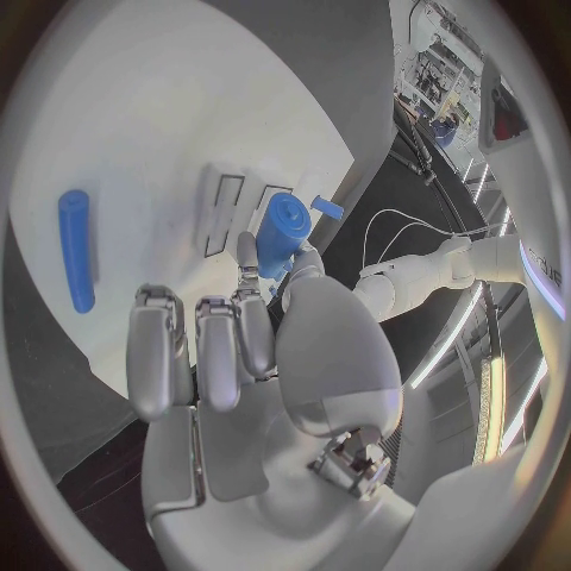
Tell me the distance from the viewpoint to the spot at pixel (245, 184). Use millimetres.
Around 101 millimetres.

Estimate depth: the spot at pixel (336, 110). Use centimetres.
Around 12.9 centimetres.

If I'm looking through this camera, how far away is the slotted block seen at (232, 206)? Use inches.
Around 4.2 inches.

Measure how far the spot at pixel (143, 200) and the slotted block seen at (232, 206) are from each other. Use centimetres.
Around 5.9 centimetres.

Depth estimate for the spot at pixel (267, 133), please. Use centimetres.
Around 9.6 centimetres.

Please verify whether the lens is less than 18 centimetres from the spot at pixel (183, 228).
Yes.

